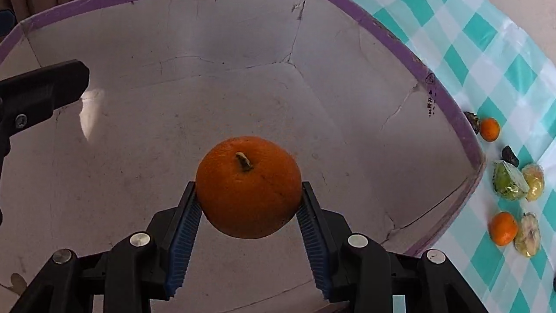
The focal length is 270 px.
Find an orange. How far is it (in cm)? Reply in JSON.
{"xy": [247, 179], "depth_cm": 9.9}
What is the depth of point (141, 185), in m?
0.22
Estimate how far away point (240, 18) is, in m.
0.27
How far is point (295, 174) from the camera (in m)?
0.11
